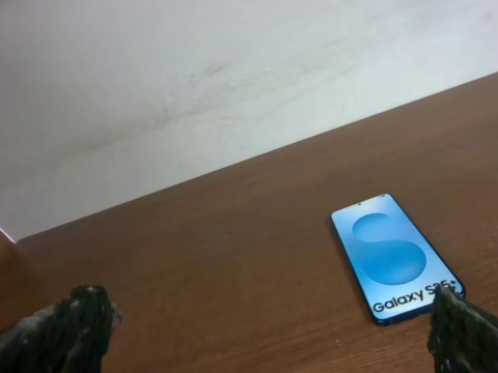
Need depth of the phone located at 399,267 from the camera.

About 0.299 m.

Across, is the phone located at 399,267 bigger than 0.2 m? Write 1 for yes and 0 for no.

0

